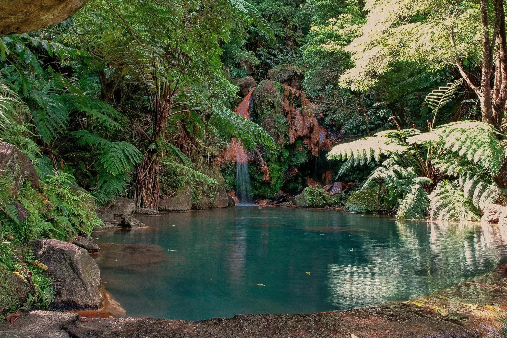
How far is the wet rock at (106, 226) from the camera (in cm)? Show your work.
Opposite edges: (92, 230), (116, 226)
Real span ≈ 32.8 cm
Span in the image = √((116 − 92)² + (230 − 226)²) = 24 px
Focal length ≈ 330 px
Depth = focal length × real span / span in the image = 330 × 32.8 / 24 = 451.0 cm
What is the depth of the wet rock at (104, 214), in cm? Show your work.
Opposite edges: (96, 213), (114, 215)
Real span ≈ 27.8 cm
Span in the image = √((114 − 96)² + (215 − 213)²) = 18 px
Depth = focal length × real span / span in the image = 330 × 27.8 / 18 = 509.7 cm
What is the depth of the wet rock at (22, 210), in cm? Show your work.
Opposite edges: (16, 201), (22, 221)
Real span ≈ 11.7 cm
Span in the image = √((22 − 16)² + (221 − 201)²) = 21 px
Depth = focal length × real span / span in the image = 330 × 11.7 / 21 = 183.9 cm
